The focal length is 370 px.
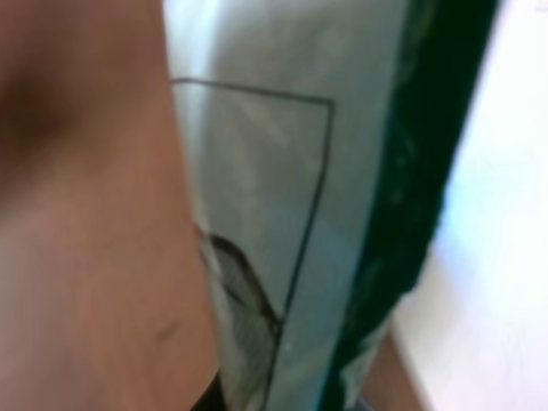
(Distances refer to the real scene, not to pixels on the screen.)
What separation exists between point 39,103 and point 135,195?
12.9 cm

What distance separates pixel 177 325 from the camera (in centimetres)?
38.8

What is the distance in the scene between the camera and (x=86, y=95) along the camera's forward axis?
0.384 m

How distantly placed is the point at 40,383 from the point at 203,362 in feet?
0.494

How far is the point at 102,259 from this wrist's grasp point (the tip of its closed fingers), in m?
0.319

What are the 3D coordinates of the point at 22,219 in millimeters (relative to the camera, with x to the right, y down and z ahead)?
(-234, 13, 338)

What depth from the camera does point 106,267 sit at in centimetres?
36.5

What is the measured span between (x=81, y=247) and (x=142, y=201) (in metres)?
0.074

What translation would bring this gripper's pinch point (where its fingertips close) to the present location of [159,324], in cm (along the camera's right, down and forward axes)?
(-11.7, 8.9, 28.5)

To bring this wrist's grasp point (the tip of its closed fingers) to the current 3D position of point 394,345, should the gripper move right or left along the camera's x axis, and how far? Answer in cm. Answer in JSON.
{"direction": "right", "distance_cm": 17.1}

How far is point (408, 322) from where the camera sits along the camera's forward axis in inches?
19.47

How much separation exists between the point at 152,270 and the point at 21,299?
0.385 ft

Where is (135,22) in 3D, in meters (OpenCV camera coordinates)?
(-0.161, -0.213, 0.424)

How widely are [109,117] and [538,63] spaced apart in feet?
1.281

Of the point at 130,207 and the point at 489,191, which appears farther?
the point at 130,207

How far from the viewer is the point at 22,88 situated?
35.6 cm

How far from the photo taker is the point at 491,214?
346 mm

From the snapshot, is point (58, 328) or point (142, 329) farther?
point (142, 329)

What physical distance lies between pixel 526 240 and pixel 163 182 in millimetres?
359

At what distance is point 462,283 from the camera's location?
400 millimetres

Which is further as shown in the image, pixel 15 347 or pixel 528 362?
pixel 528 362

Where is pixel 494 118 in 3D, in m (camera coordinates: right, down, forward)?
(0.186, -0.073, 0.312)

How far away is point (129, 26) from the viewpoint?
42.0 centimetres

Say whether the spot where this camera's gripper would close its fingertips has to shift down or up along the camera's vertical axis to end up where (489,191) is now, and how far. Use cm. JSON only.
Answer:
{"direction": "up", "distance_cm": 4.7}

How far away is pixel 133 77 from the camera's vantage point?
0.412 m
